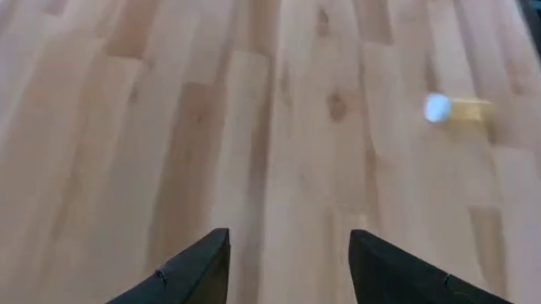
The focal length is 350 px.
[request] I'm trying to aim at the white cap — tell me the sideways and up/down shift. I need it in m.
[reply] right: 0.160 and up: 0.012
[request] Given the gripper's current pointing direction, how far ahead of the fingertips is the white cap? I need it in m. Number only.
[reply] 0.251
